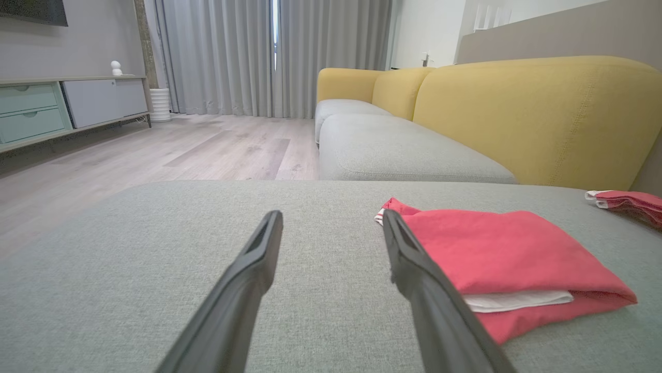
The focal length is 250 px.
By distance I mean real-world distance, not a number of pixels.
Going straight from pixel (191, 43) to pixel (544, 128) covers 391.3 centimetres.
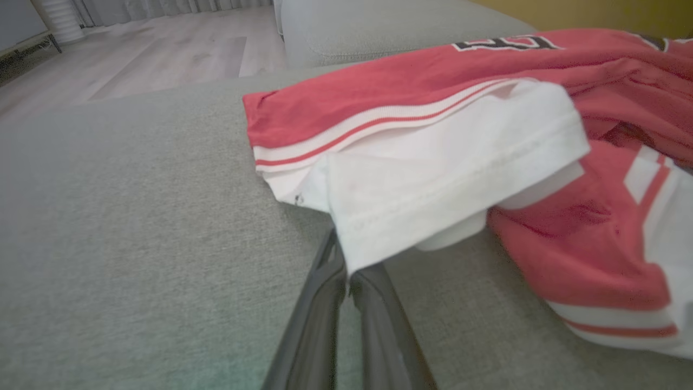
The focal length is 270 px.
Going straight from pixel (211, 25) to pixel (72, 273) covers 285.1 centimetres.
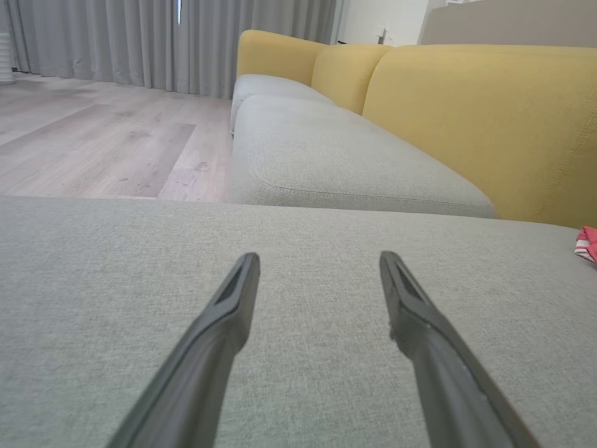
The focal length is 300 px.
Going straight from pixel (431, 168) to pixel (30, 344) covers 73.4 centimetres.
